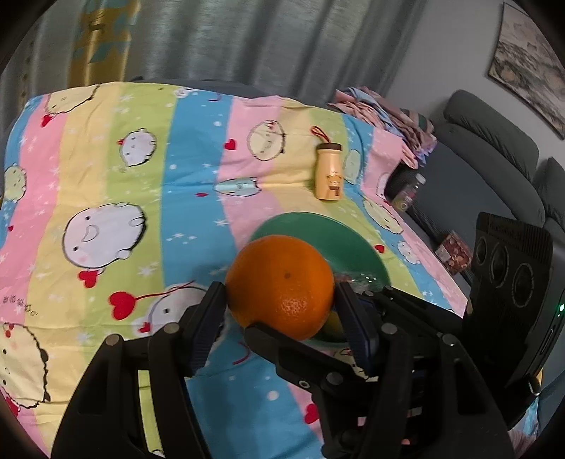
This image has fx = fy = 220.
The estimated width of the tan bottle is 65 millimeters.
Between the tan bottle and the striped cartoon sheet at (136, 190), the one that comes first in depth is the striped cartoon sheet.
